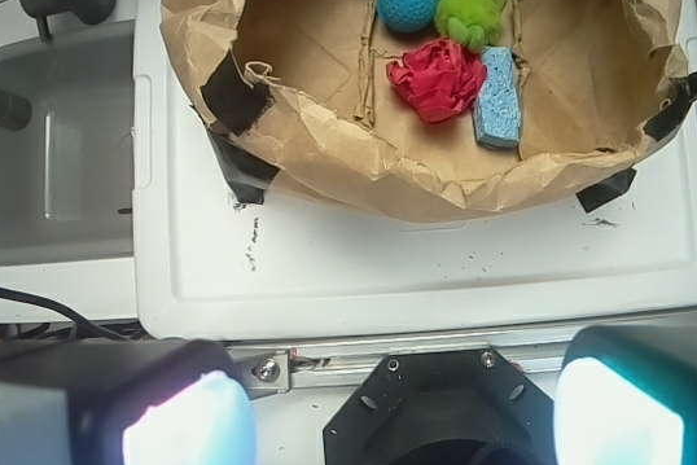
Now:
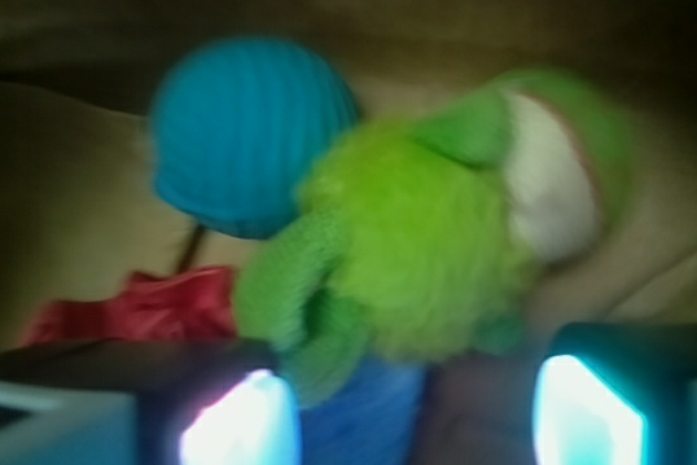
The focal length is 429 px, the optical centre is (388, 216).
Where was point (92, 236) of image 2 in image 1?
[328, 29]
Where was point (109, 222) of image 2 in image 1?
[334, 22]
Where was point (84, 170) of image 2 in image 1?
[317, 7]
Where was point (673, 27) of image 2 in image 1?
out of view
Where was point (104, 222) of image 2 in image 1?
[332, 22]
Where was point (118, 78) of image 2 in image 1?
out of view
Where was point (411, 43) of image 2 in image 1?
out of view
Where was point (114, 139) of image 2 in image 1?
out of view
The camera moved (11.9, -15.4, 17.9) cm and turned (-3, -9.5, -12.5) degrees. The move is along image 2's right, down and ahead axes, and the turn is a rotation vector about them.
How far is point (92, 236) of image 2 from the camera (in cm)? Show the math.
Same point in image 1: (328, 29)
Lens distortion: too large to triangulate
Estimated depth ≈ 11.3 cm
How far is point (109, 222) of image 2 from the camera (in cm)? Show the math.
Same point in image 1: (334, 22)
Lens distortion: too large to triangulate
Estimated depth ≈ 11.2 cm
